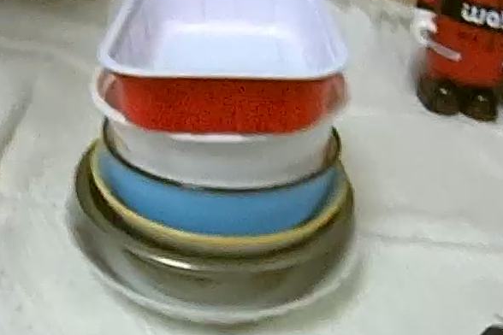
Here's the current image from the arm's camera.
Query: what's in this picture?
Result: a stack of bowls and trays in different colors sits on a white surface, with part of a bottle with a red label at the upper right.
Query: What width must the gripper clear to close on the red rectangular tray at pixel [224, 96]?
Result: Roughly 2.6 centimetres.
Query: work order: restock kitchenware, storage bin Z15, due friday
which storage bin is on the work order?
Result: bin Z15
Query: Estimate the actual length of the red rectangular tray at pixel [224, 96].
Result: Roughly 11.1 centimetres.
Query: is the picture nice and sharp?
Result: no, it's fairly blurry and low-res.
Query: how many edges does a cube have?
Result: twelve edges
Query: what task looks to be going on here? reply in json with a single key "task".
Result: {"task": "stacking or unstacking dishes"}
